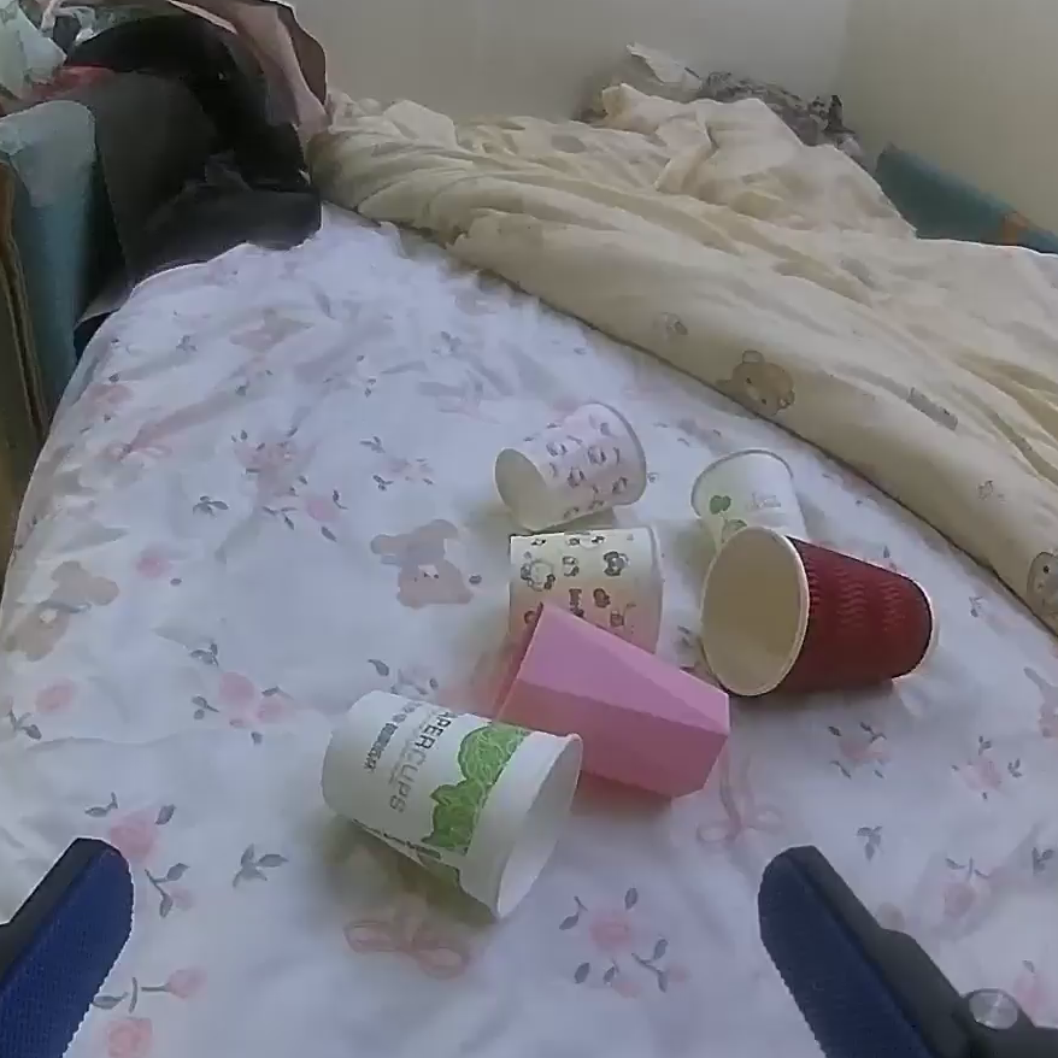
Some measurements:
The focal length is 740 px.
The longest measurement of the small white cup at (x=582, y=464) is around 9 cm.
